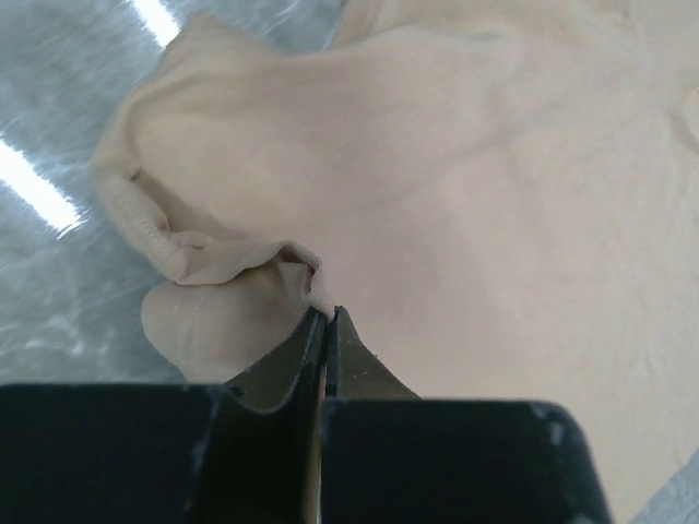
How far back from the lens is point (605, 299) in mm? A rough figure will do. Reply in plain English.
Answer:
371 millimeters.
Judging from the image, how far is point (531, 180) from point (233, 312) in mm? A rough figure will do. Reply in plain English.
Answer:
Approximately 227 millimeters.
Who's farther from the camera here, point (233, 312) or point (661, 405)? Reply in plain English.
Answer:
My answer is point (661, 405).
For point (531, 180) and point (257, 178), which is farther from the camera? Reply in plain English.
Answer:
It would be point (531, 180).
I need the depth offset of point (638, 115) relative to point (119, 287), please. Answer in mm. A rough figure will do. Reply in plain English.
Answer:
104 millimeters more distance.
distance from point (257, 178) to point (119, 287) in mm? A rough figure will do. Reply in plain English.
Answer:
Best guess: 90 millimeters.
